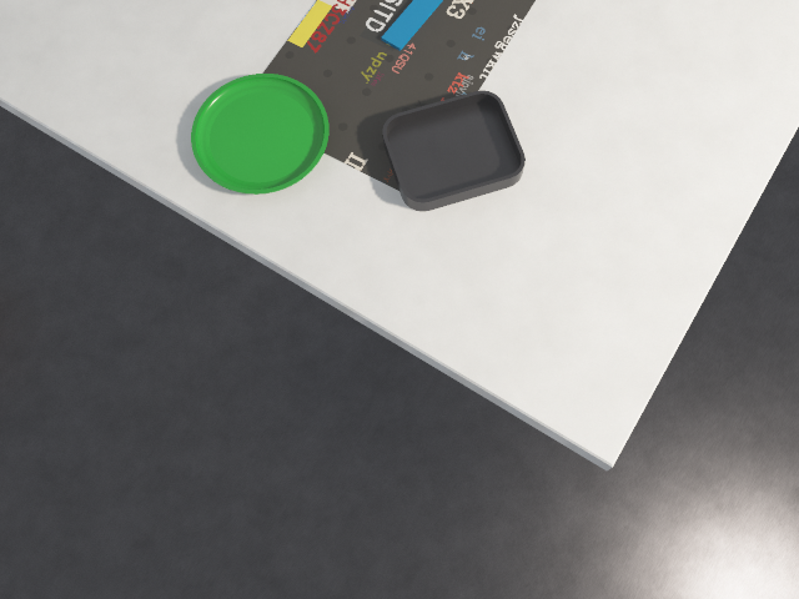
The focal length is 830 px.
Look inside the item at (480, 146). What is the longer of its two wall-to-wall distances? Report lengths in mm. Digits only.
130
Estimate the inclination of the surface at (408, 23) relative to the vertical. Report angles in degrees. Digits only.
90
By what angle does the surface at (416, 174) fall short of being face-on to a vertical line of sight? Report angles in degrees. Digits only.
0
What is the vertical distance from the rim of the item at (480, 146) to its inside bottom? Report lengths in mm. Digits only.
17
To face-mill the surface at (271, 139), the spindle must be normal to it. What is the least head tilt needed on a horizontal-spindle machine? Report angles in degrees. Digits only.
90
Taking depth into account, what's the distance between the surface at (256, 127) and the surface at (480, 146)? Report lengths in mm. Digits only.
251
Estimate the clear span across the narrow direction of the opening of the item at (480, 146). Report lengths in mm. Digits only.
105
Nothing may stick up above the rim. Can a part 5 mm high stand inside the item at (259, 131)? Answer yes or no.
yes
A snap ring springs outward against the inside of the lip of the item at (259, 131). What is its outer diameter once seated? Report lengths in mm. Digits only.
143
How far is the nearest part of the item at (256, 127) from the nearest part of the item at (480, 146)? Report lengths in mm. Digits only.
60
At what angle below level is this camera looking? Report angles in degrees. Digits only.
70
